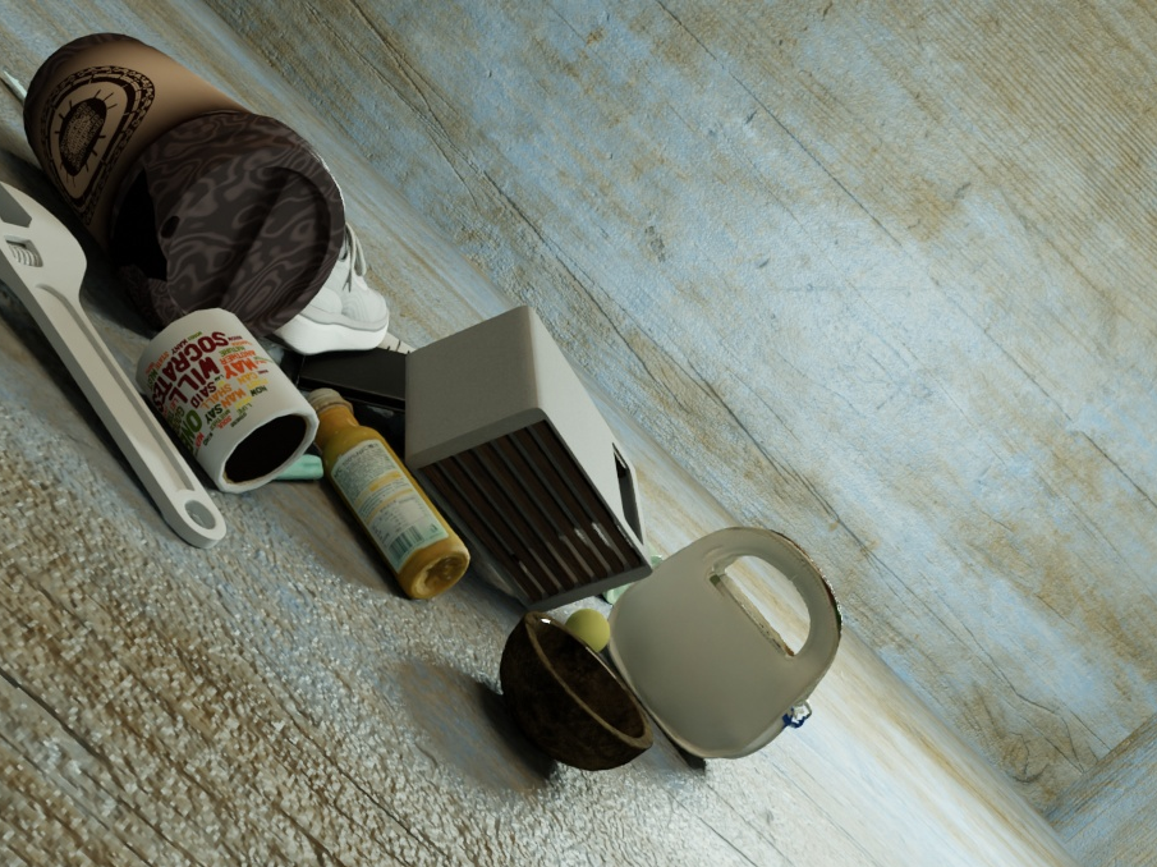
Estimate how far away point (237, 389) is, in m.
0.71
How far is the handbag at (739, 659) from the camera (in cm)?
108.0
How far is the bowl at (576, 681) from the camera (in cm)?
79.5
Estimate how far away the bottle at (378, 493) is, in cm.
86.2
